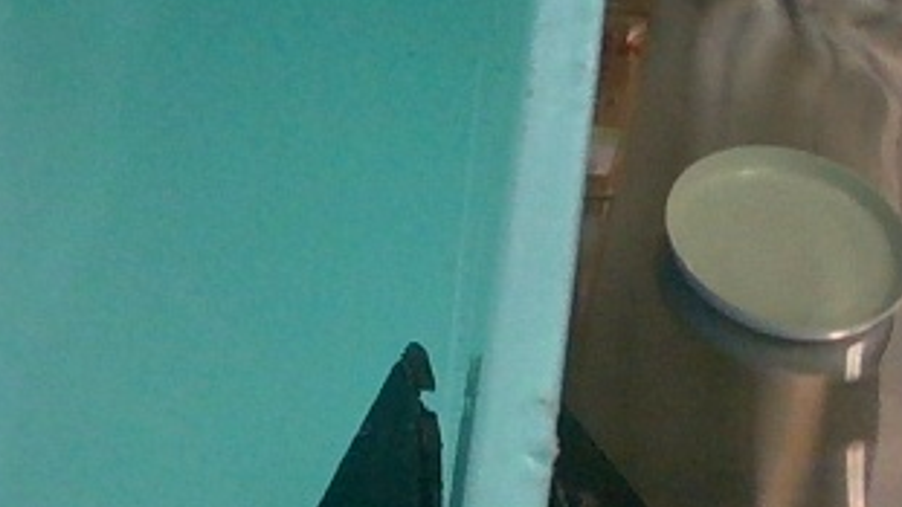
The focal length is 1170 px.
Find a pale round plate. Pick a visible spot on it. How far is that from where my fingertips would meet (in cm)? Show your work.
Where the fingertips would meet: pixel (464, 397), depth: about 10.1 cm
Pale round plate: pixel (790, 241), depth: about 92.3 cm
Forward = object depth - fingertip depth = 92.3 - 10.1 = 82.2 cm
Right of the fingertips: about 33.2 cm
Down from the fingertips: about 6.3 cm
Straight-line distance = sqrt(forward^2 + right^2 + down^2) = sqrt(82.2^2 + 33.2^2 + 6.3^2) = 88.9 cm
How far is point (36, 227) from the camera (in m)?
0.168
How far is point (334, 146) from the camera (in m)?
0.168
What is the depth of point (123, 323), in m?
0.163
